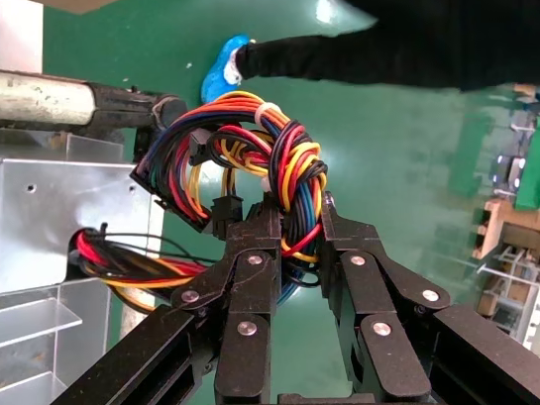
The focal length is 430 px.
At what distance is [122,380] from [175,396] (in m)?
0.02

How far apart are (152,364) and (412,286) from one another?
2.43 inches

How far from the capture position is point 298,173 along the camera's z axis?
14.3 cm

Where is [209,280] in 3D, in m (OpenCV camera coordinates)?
(-0.015, 0.019, 0.105)

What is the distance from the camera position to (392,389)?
72 mm

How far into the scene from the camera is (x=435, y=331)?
9.4 cm

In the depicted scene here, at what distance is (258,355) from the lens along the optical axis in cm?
7.9

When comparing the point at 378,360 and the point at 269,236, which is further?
the point at 269,236

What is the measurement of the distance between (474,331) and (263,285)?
46 millimetres

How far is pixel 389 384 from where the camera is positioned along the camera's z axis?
7.3cm

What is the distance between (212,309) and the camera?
0.10 metres

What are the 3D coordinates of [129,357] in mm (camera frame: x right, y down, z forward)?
(-26, 29, 80)

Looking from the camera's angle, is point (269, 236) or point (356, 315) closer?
point (356, 315)

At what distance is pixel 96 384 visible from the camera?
7.4cm

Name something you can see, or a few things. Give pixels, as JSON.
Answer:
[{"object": "box", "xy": [45, 221]}]

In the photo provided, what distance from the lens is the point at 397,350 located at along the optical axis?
8.1cm

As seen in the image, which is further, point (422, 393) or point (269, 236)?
point (269, 236)

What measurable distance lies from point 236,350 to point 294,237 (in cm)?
6.5
